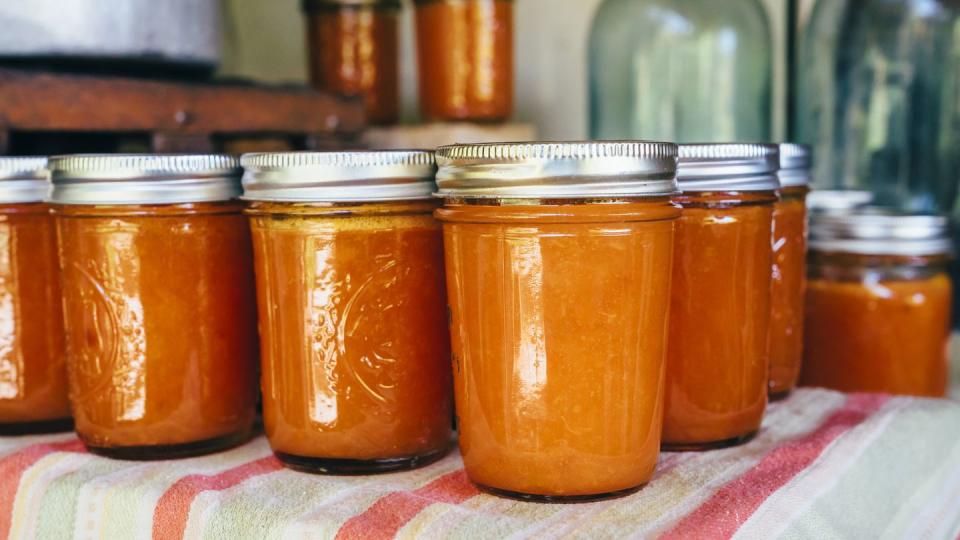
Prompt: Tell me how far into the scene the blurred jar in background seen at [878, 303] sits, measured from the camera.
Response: Approximately 67.1cm

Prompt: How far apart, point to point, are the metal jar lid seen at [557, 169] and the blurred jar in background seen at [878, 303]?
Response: Approximately 27.5cm

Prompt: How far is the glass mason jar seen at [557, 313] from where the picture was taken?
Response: Approximately 45.9cm

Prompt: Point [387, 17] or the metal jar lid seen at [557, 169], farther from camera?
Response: Point [387, 17]

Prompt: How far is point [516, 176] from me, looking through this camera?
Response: Approximately 45.4cm

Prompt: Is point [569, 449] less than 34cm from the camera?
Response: No

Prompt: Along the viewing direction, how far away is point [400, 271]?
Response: Approximately 50.2cm

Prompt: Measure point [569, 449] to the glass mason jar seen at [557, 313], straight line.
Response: Approximately 4.3cm

